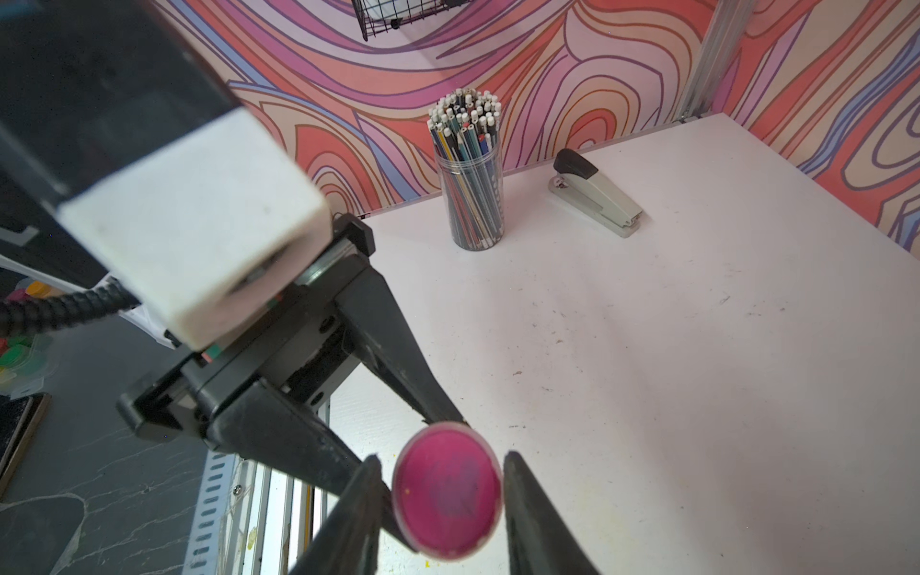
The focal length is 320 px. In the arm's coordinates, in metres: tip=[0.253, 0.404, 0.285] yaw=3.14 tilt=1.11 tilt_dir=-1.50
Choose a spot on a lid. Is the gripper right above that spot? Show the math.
Lid: at (448, 472)
Where the gripper would land: (484, 523)
Gap right in the picture ≈ 0.001 m
Gap up in the picture ≈ -0.001 m
Picture right, in the arm's axes = (cos(yaw), sin(yaw)) = (cos(3.14), sin(3.14)) = (-1.000, 0.002)
Picture up, in the arm's axes = (-sin(yaw), cos(yaw)) = (-0.002, -1.000)
Move = gap right × picture right + gap up × picture up = 0.001 × (-1.000, 0.002) + (-0.001) × (-0.002, -1.000) = (-0.001, 0.001) m
Target = tip + move = (0.253, 0.404) + (-0.001, 0.001) = (0.252, 0.405) m
Distance to move = √((-0.001)² + 0.001²) = 0.001 m
Lined up (within 0.02 m)? 0.001 < 0.02, so yes
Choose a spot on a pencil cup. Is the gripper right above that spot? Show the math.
Pencil cup: at (471, 180)
Where the gripper would land: (484, 523)
Gap right in the picture ≈ 0.009 m (measured in the arm's xy plane; from this camera angle, the point appears left of the landing spot)
Gap up in the picture ≈ 0.324 m
Picture right, in the arm's axes = (cos(yaw), sin(yaw)) = (cos(3.14), sin(3.14)) = (-1.000, 0.002)
Picture up, in the arm's axes = (-sin(yaw), cos(yaw)) = (-0.002, -1.000)
Move = gap right × picture right + gap up × picture up = 0.009 × (-1.000, 0.002) + 0.324 × (-0.002, -1.000) = (-0.010, -0.324) m
Target = tip + move = (0.253, 0.404) + (-0.010, -0.324) = (0.243, 0.080) m
Distance to move = √((-0.010)² + (-0.324)²) = 0.324 m
Lined up (within 0.02 m)? 0.324 ≥ 0.02, so no
